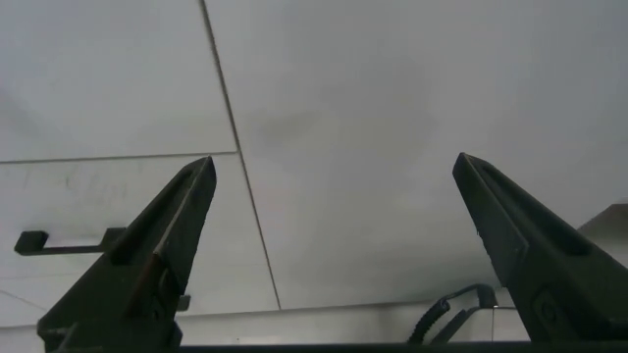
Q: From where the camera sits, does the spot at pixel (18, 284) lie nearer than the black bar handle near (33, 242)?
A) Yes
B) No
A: B)
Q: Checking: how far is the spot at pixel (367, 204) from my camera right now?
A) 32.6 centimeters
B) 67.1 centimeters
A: A)
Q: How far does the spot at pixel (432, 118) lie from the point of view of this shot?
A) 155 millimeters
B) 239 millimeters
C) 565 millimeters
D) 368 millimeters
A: B)
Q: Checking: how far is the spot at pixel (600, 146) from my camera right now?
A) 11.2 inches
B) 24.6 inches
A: A)
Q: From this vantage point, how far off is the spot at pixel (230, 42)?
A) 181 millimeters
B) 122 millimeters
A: A)
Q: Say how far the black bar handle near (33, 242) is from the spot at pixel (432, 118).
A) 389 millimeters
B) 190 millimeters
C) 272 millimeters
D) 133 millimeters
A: A)
